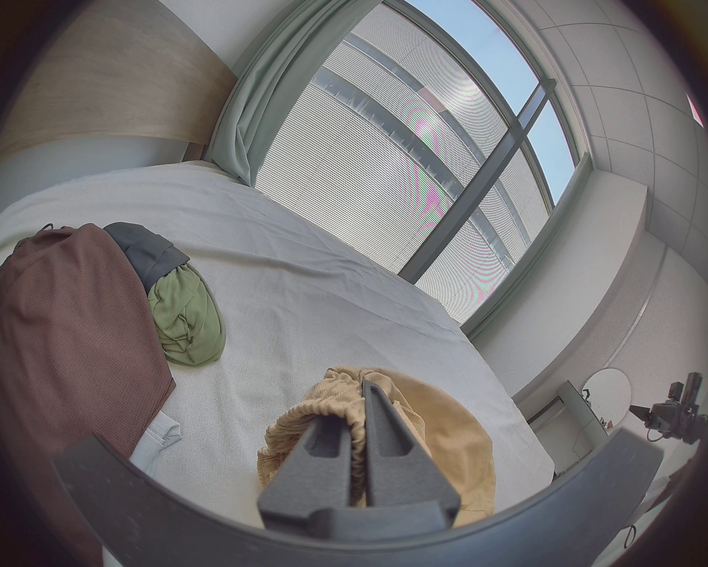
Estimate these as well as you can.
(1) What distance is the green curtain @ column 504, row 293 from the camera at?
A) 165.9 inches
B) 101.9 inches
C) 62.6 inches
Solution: C
